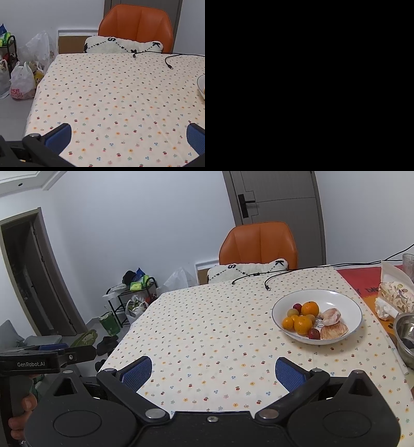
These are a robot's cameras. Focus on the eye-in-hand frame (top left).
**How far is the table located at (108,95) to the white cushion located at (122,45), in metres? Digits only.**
0.630

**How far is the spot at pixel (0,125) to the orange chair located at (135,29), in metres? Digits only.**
1.358

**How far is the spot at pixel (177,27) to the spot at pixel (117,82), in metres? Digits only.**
1.717

